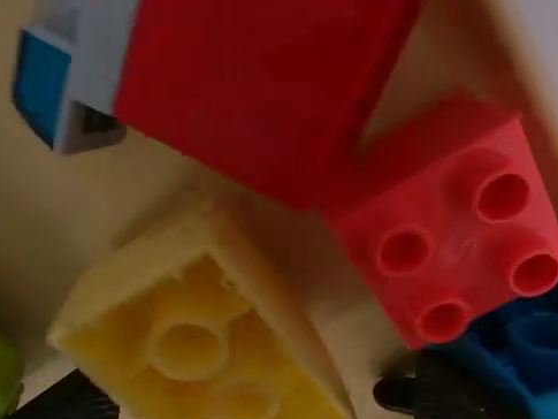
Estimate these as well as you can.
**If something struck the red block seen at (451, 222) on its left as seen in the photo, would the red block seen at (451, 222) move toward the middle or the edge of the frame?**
the edge

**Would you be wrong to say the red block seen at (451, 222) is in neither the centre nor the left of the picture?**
no

